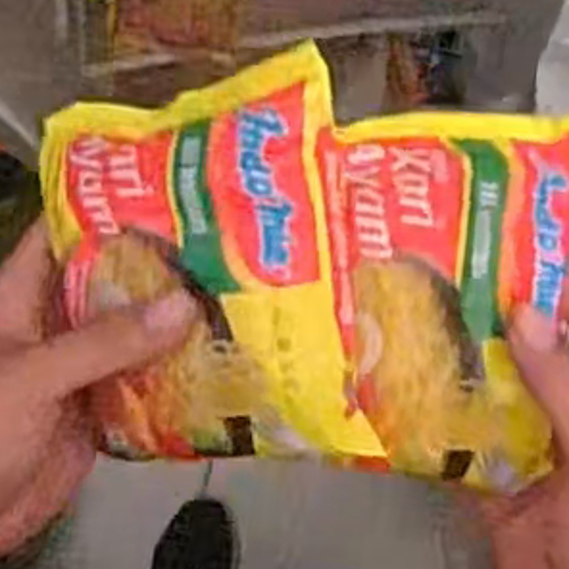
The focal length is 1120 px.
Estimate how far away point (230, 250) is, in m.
0.372
